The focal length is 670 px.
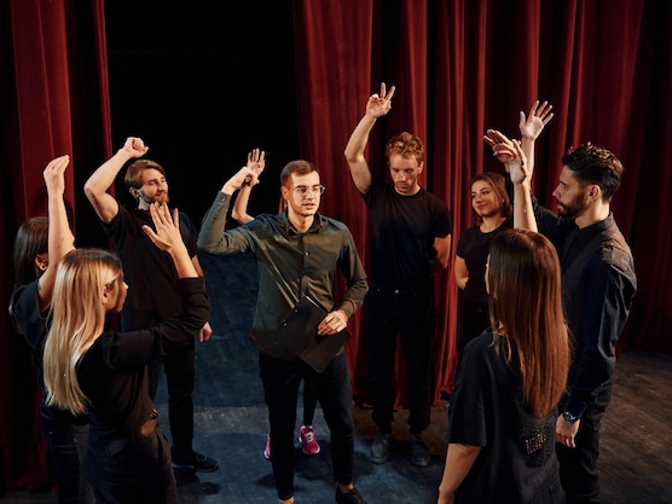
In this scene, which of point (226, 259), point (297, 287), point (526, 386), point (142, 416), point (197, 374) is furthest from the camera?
point (226, 259)

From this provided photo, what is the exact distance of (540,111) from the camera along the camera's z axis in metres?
2.79

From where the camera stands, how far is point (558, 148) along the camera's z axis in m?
3.87

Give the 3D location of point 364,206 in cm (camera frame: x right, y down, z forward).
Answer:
(15, -24, 342)

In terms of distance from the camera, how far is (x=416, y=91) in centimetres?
336

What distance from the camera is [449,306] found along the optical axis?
369 centimetres

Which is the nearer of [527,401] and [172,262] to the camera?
[527,401]

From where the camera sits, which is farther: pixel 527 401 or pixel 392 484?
pixel 392 484

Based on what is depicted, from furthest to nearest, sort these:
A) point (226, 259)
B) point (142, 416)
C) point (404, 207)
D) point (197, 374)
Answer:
1. point (226, 259)
2. point (197, 374)
3. point (404, 207)
4. point (142, 416)

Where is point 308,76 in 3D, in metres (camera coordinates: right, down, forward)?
(-0.13, -0.84, 3.20)

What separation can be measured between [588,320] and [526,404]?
0.72 metres

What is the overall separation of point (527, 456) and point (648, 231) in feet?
10.9

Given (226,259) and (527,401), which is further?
(226,259)

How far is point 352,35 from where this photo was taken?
320cm

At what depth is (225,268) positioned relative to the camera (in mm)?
6094

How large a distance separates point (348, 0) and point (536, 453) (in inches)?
90.8

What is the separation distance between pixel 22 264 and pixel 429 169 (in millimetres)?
2152

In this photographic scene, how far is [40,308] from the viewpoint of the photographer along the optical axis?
6.73 feet

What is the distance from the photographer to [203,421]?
3434 mm

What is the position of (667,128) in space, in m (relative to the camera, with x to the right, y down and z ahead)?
(2.12, -0.79, 4.25)

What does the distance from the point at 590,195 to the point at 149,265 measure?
5.60ft

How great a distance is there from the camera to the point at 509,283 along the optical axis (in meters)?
1.60

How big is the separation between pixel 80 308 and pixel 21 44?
4.56 ft
